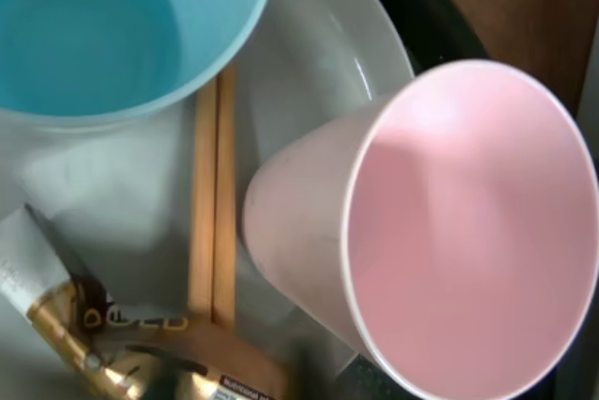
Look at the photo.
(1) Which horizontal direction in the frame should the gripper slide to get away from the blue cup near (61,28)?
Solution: right
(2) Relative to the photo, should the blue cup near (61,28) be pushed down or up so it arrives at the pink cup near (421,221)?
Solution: down
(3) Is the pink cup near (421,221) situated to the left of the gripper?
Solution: no
